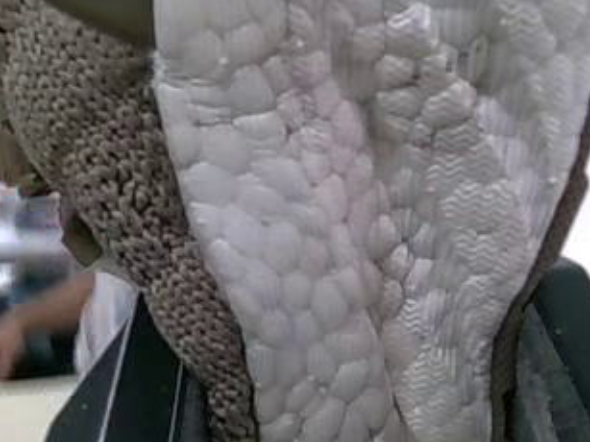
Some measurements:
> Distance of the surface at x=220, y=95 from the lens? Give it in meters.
0.062
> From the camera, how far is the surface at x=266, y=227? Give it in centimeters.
6.5
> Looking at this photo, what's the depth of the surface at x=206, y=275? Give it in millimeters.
66
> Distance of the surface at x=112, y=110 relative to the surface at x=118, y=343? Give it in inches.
0.9
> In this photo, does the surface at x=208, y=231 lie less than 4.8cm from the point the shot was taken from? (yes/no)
No.
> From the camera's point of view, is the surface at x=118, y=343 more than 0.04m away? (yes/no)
Yes.
